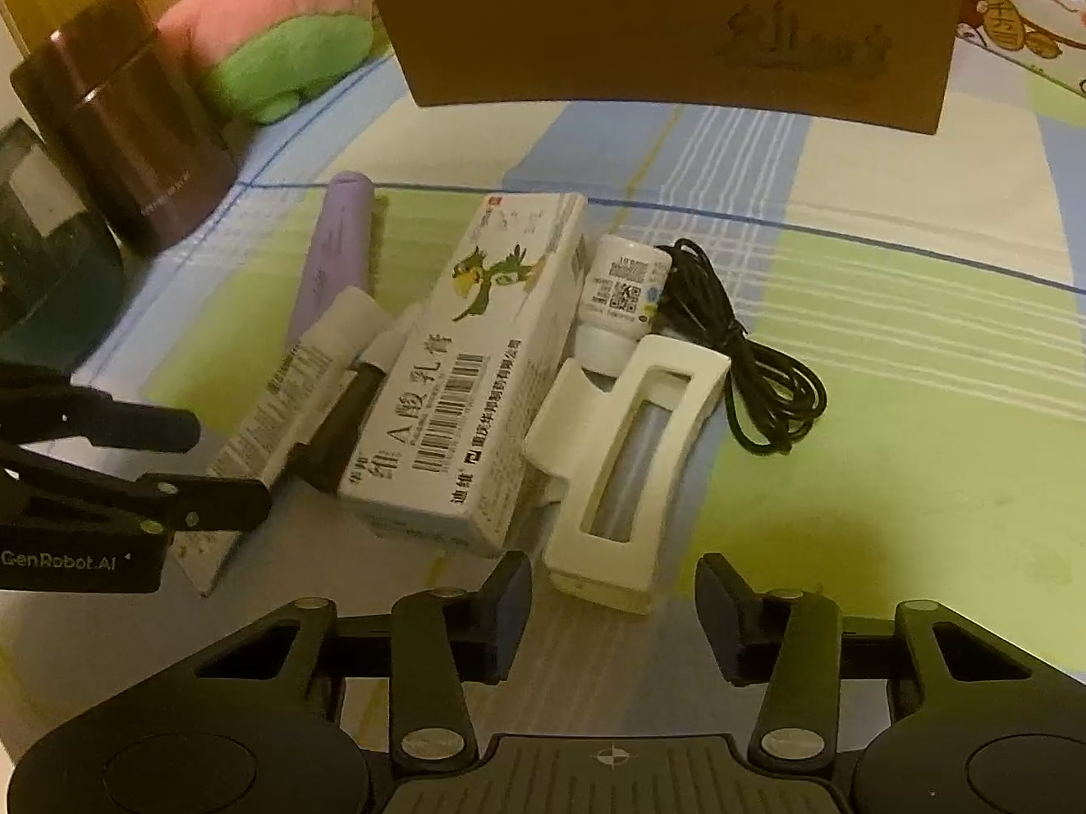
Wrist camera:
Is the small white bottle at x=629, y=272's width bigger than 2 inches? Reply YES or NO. NO
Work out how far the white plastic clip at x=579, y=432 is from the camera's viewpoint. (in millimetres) 183 millimetres
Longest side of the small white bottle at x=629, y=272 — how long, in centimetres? 4.9 centimetres
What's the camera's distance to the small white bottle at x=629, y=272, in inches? 8.2 inches
